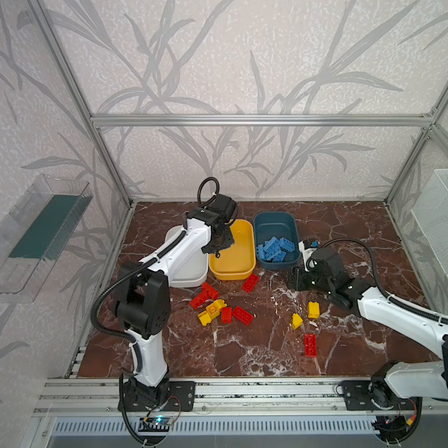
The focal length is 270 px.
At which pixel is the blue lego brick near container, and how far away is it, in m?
(283, 242), 1.016 m
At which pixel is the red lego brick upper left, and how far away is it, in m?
(208, 292), 0.919 m
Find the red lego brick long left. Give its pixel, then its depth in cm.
(197, 301), 90.3 cm
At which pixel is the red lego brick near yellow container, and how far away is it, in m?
(253, 279), 0.961 m
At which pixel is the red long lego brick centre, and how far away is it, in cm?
(239, 313), 88.9 cm
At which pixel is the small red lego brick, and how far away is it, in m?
(227, 314), 0.876 m
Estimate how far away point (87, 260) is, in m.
0.980
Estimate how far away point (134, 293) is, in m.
0.540
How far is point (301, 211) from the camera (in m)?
1.198
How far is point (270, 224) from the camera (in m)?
1.133
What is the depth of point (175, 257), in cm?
54.8
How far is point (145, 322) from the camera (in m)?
0.499
